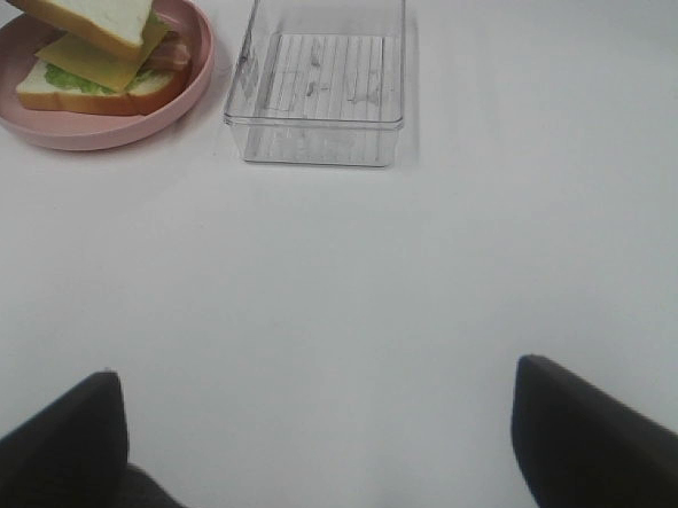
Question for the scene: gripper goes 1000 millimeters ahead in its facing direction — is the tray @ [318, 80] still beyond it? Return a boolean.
False
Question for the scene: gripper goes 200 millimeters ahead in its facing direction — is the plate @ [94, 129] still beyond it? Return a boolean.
True
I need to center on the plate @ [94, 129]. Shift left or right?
left
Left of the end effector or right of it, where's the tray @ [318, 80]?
right
